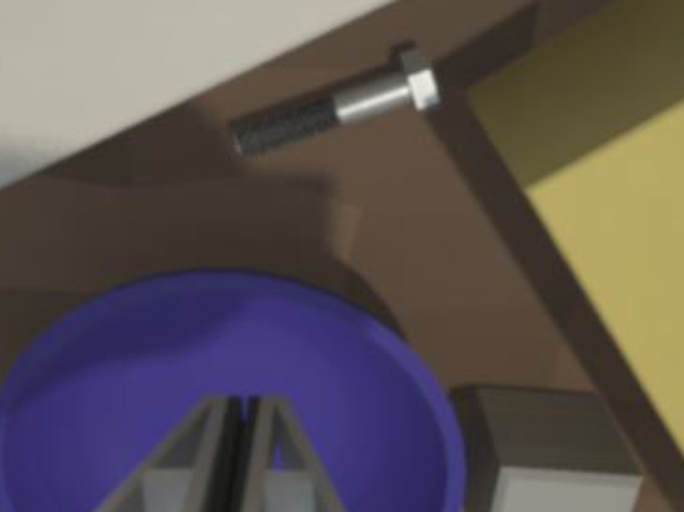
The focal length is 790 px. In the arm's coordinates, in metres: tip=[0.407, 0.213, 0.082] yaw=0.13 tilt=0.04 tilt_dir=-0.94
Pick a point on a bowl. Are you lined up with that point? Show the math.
Bowl: pixel (233, 345)
Where the gripper would land: (260, 288)
Gap right in the image ≈ -0.007 m
Gap up in the image ≈ -0.020 m
Image right, in the arm's axes = (cos(yaw), sin(yaw)) = (cos(0.13), sin(0.13)) = (0.992, 0.130)
Image up, in the arm's axes = (-sin(yaw), cos(yaw)) = (-0.130, 0.992)
Move = gap right × image right + gap up × image up = -0.007 × (0.992, 0.130) + (-0.020) × (-0.130, 0.992) = (-0.004, -0.021) m
Target = tip + move = (0.407, 0.213) + (-0.004, -0.021) = (0.403, 0.192) m
Length of the move = √((-0.004)² + (-0.021)²) = 0.021 m
Lined up (within 0.02 m)? 0.021 ≥ 0.02, so no
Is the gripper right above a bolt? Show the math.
Bolt: pixel (345, 107)
Where the gripper would land: (260, 288)
Gap right in the image ≈ 0.014 m
Gap up in the image ≈ 0.026 m
Image right, in the arm's axes = (cos(yaw), sin(yaw)) = (cos(0.13), sin(0.13)) = (0.992, 0.130)
Image up, in the arm's axes = (-sin(yaw), cos(yaw)) = (-0.130, 0.992)
Move = gap right × image right + gap up × image up = 0.014 × (0.992, 0.130) + 0.026 × (-0.130, 0.992) = (0.011, 0.028) m
Target = tip + move = (0.407, 0.213) + (0.011, 0.028) = (0.418, 0.241) m
Length of the move = √(0.011² + 0.028²) = 0.030 m
Lined up (within 0.02 m)? 0.030 ≥ 0.02, so no
